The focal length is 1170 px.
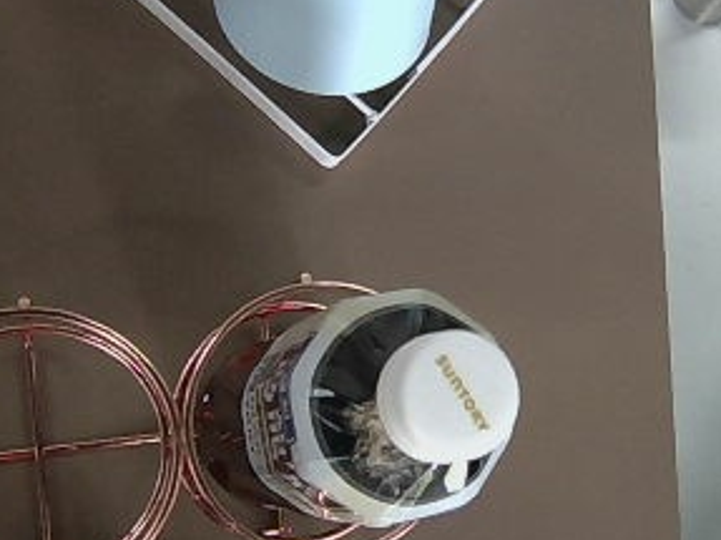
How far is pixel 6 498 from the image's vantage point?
17.58 inches

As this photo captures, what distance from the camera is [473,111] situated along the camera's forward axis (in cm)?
51.0

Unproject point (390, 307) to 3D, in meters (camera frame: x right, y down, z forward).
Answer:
(0.007, 0.009, 0.283)

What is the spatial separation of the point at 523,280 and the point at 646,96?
106 millimetres

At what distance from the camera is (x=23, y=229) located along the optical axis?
462 millimetres

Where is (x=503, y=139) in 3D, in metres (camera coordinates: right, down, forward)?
(0.063, -0.057, 0.512)

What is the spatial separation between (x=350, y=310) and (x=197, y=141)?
8.47 inches

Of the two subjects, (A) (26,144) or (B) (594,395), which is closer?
(A) (26,144)

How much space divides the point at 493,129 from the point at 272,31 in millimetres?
154

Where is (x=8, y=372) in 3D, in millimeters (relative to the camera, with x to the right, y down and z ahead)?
(-132, 39, 453)

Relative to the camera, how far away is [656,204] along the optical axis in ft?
1.714

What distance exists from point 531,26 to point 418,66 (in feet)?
0.201

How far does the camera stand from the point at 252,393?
327 mm

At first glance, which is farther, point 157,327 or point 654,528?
point 654,528

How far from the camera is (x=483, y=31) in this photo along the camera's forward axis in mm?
516

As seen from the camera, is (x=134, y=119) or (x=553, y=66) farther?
(x=553, y=66)

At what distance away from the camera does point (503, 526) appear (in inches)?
19.13

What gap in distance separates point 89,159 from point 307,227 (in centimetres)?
9.0

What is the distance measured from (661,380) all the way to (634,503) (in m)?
0.056

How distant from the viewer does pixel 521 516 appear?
48.8cm

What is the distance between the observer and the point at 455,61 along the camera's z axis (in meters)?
0.512
